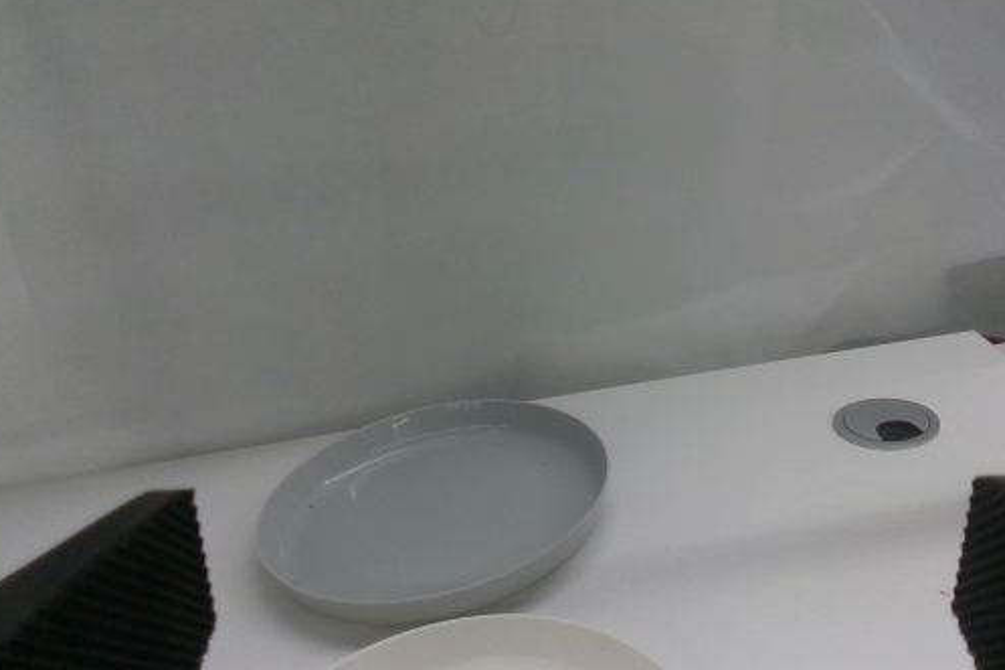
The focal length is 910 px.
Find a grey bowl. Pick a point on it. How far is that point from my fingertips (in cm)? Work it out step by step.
Where the fingertips would meet: pixel (603, 547), depth ≈ 11.9 cm
Grey bowl: pixel (435, 505), depth ≈ 50.3 cm
Ahead = object depth - fingertip depth = 50.3 - 11.9 = 38.4 cm
Right of the fingertips ≈ -7.1 cm
Down from the fingertips ≈ 7.9 cm
Straight-line distance = sqrt(ahead^2 + right^2 + down^2) = sqrt(38.4^2 + (-7.1)^2 + 7.9^2) = 39.8 cm
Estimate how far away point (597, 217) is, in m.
0.599
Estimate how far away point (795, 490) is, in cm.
47.5
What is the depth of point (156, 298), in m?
0.579
